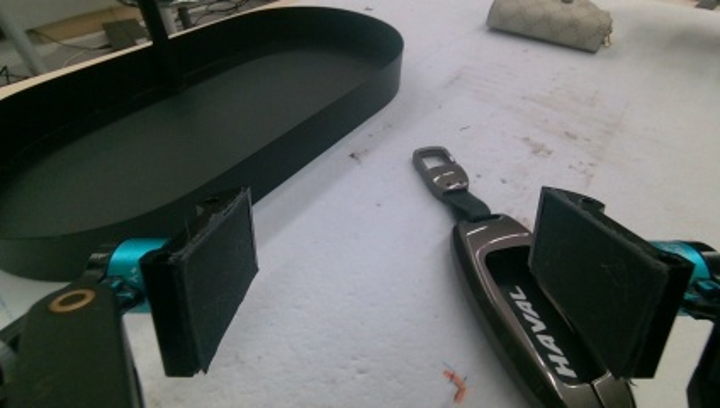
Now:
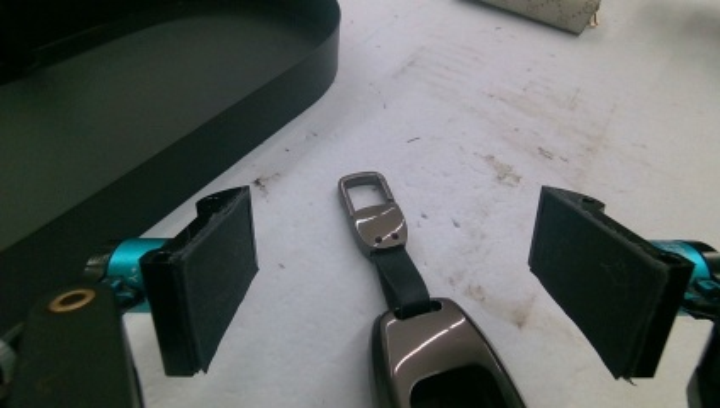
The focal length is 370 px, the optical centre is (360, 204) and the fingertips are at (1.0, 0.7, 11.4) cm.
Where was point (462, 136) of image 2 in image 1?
[503, 125]
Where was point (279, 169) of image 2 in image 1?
[367, 147]
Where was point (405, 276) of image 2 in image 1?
[471, 204]
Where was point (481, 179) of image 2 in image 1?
[520, 153]
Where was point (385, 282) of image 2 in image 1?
[457, 209]
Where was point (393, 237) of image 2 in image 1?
[459, 182]
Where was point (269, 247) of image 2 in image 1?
[367, 194]
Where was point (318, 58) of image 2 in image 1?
[383, 76]
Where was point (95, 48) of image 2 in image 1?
[219, 75]
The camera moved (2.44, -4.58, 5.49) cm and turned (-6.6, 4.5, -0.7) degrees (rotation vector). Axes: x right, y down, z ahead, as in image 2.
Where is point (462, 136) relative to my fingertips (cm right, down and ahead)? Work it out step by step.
In image 1: (503, 125)
Lens distortion: small
With the camera's turn undone = (503, 125) rotated by (6.6, -4.5, 0.7) degrees = (476, 84)
Disparity in y = 84 - 136 = -52 px
Pixels from centre = 84 - 204 = -120 px
Depth = (focal length × move down - pixels from centre × move ahead) / disparity = (370 × (-4.58) - (-120) × 5.49) / (-52) = (-1694.6 - (-658.8)) / (-52) = -1035.8 / (-52) = 19.9 cm
Right of the camera = (x - centre x) × depth / focal length = (462 - 360) × 19.9 / 370 = 5.5 cm
Down from the camera = (y - centre y) × depth / focal length = (136 - 204) × 19.9 / 370 = -3.7 cm
Offset = (right, down, depth) - fingertips = (5.5, -3.7, 19.9) - (1.0, 0.7, 11.4) = (4.5, -4.4, 8.5) cm
If I closed now, would that point be between the fingertips? no
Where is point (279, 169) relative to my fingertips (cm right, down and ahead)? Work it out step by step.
In image 1: (367, 147)
Lens distortion: small
With the camera's turn undone = (367, 147) rotated by (6.6, -4.5, 0.7) degrees = (339, 102)
Disparity in y = 102 - 169 = -67 px
Pixels from centre = 102 - 204 = -102 px
Depth = (focal length × move down - pixels from centre × move ahead) / disparity = (370 × (-4.58) - (-102) × 5.49) / (-67) = (-1694.6 - (-559.98)) / (-67) = -1134.62 / (-67) = 16.9 cm
Right of the camera = (x - centre x) × depth / focal length = (279 - 360) × 16.9 / 370 = -3.7 cm
Down from the camera = (y - centre y) × depth / focal length = (169 - 204) × 16.9 / 370 = -1.6 cm
Offset = (right, down, depth) - fingertips = (-3.7, -1.6, 16.9) - (1.0, 0.7, 11.4) = (-4.7, -2.3, 5.5) cm
If I closed now, would that point be between the fingertips? no
